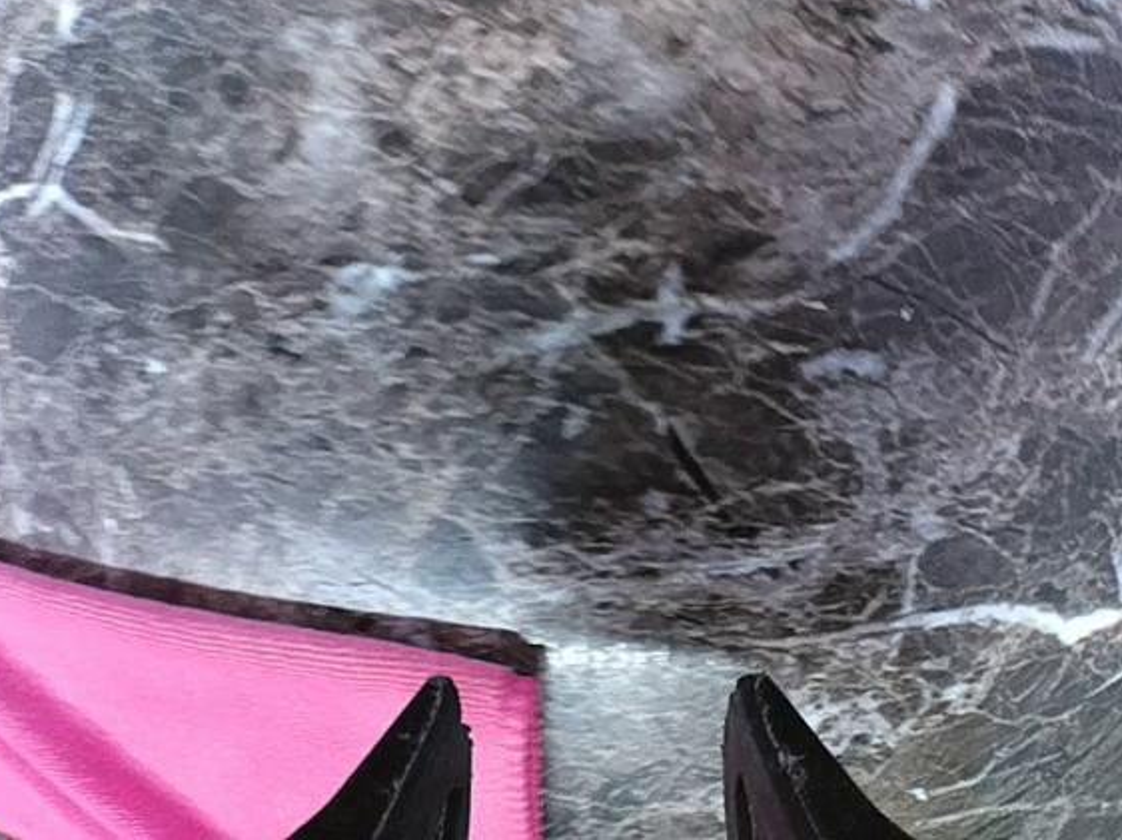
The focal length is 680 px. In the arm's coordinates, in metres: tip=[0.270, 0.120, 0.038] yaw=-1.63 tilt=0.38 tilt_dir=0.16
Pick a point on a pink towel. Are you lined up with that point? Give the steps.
Pink towel: pixel (136, 719)
Going straight down, the gripper lands at: (611, 624)
Gap right in the picture: about -0.126 m
Gap up in the picture: about -0.047 m
Picture right, in the arm's axes = (cos(yaw), sin(yaw)) = (cos(-1.63), sin(-1.63)) = (-0.059, -0.998)
Picture up, in the arm's axes = (-sin(yaw), cos(yaw)) = (0.998, -0.059)
Move = gap right * picture right + gap up * picture up = -0.126 * (-0.059, -0.998) + (-0.047) * (0.998, -0.059) = (-0.039, 0.129) m
New position = tip + move = (0.270, 0.120) + (-0.039, 0.129) = (0.231, 0.249) m
Distance to move = sqrt((-0.039)^2 + 0.129^2) = 0.135 m
Lined up (within 0.02 m)? 0.135 >= 0.02, so no
